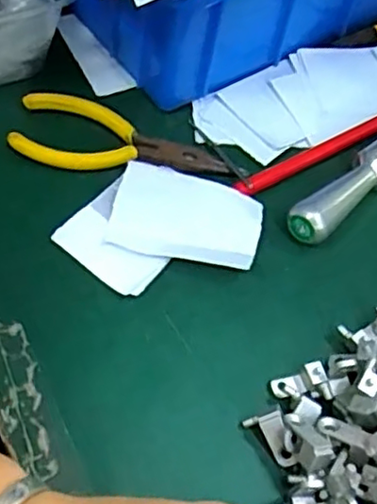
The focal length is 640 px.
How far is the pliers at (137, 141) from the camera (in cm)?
35.0
